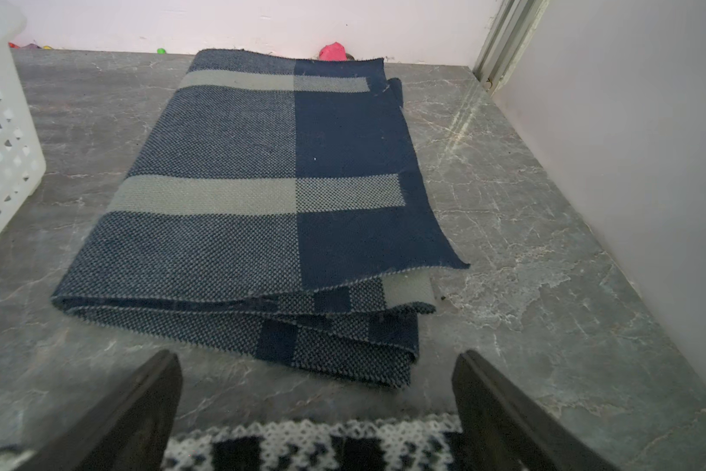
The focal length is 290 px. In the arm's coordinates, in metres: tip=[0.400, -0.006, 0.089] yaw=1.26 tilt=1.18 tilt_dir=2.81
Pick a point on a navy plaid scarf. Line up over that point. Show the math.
Navy plaid scarf: at (255, 184)
Spot straight below the gripper: (303, 413)
Offset right in the image ~ -0.039 m
Offset up in the image ~ 0.127 m
Image right, in the arm's axes = (cos(yaw), sin(yaw)) = (cos(1.26), sin(1.26)) = (0.306, 0.952)
Image up, in the arm's axes = (-sin(yaw), cos(yaw)) = (-0.952, 0.306)
Move = offset right * image right + offset up * image up = -0.039 * (0.306, 0.952) + 0.127 * (-0.952, 0.306) = (-0.133, 0.002) m
Goal = tip + move = (0.400, -0.006) + (-0.133, 0.002) = (0.267, -0.004) m
Length of the move = sqrt((-0.133)**2 + 0.002**2) = 0.133 m
Lined up before moving (within 0.02 m)? 0.133 >= 0.02, so no
